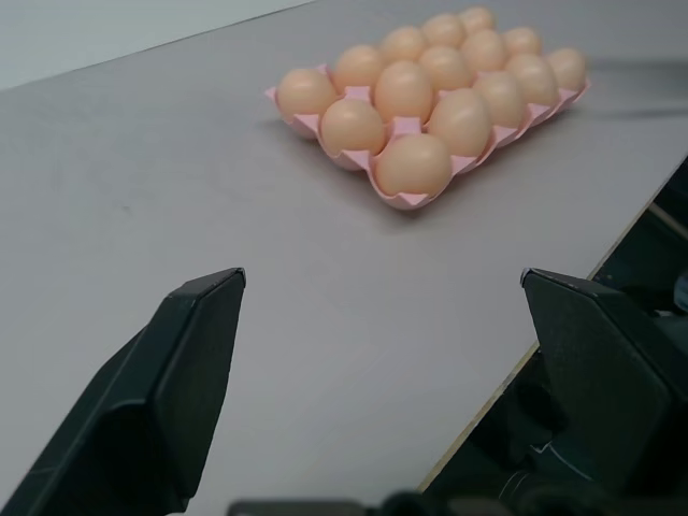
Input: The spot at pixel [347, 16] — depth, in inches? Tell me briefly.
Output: About 17in.
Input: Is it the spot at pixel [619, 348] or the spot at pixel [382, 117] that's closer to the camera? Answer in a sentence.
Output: The spot at pixel [619, 348] is closer to the camera.
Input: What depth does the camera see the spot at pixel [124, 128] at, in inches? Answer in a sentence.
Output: It's about 11in away.
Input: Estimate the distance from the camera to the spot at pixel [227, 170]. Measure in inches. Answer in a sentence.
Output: I'd say 11in.
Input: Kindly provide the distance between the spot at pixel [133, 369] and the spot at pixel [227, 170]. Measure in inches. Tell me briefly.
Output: 9in or so.
